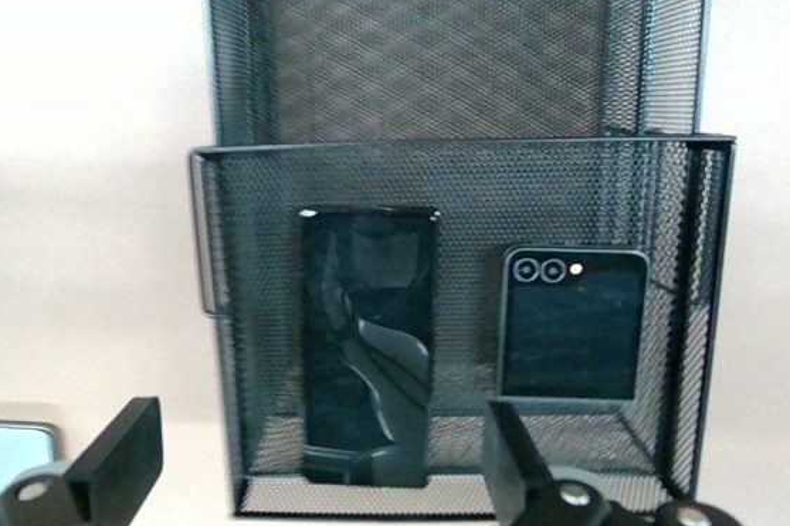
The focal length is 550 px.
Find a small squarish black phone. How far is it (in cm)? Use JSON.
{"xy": [575, 323], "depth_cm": 27.9}
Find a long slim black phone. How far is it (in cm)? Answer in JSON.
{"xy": [368, 346], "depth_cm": 28.7}
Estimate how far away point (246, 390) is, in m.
0.315
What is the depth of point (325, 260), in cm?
27.9
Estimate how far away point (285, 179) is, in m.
0.293
